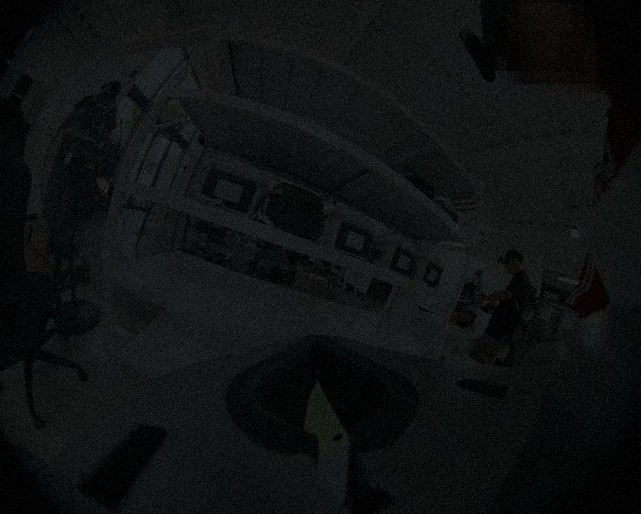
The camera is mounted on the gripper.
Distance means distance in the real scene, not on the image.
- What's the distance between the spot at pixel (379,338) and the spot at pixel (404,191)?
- 33.2 inches
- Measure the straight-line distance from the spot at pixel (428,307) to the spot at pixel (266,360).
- 194.2 inches
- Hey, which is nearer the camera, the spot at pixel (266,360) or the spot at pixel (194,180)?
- the spot at pixel (266,360)
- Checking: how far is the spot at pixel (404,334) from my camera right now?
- 43.9 inches
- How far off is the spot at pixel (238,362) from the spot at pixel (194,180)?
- 51.2 inches
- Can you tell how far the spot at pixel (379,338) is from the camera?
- 35.0 inches
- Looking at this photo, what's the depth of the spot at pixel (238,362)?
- 2.6 inches
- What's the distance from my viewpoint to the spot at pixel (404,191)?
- 26.1 inches
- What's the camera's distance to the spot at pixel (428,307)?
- 148.0 inches
